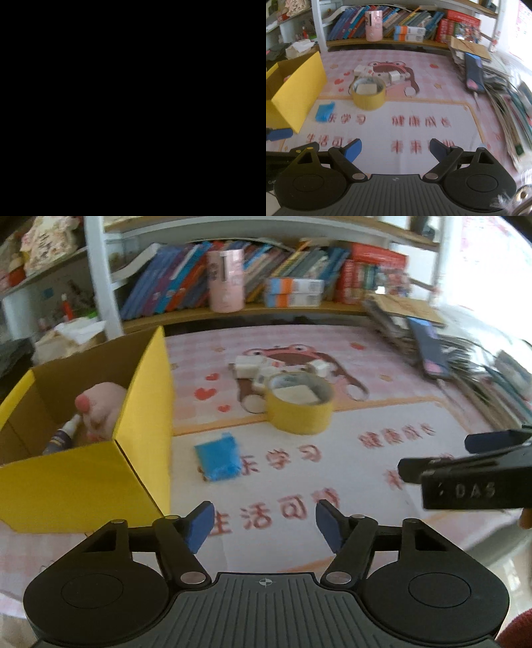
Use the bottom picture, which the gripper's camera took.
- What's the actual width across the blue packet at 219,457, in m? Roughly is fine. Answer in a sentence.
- To grasp the blue packet at 219,457, the gripper must open about 0.05m.
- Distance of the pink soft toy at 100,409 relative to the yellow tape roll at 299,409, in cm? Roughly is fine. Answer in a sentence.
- As the crow flies, the yellow tape roll at 299,409 to the pink soft toy at 100,409 is 23cm.
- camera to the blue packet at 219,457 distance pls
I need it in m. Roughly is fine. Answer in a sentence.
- The blue packet at 219,457 sits 0.27m from the camera.
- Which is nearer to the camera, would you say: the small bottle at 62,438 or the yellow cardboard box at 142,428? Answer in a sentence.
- Out of the small bottle at 62,438 and the yellow cardboard box at 142,428, closest to the camera is the yellow cardboard box.
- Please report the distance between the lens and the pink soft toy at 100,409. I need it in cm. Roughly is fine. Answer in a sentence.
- Relative to the camera, the pink soft toy at 100,409 sits at a depth of 23cm.
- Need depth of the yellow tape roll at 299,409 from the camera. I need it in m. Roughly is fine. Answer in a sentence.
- The distance between the lens and the yellow tape roll at 299,409 is 0.28m.
